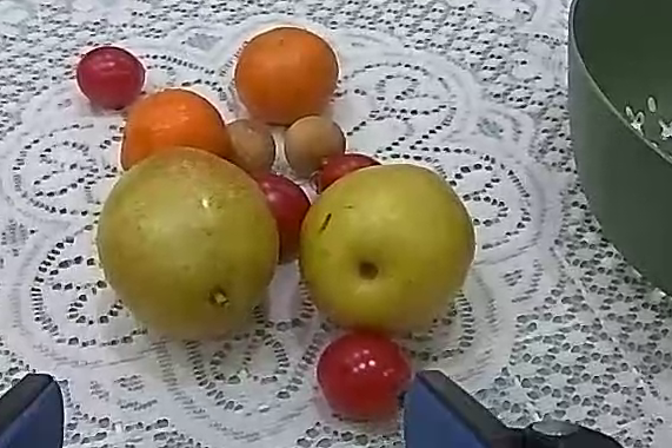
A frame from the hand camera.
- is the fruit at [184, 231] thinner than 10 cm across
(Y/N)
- Y.
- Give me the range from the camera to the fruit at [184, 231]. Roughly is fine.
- 29 cm.
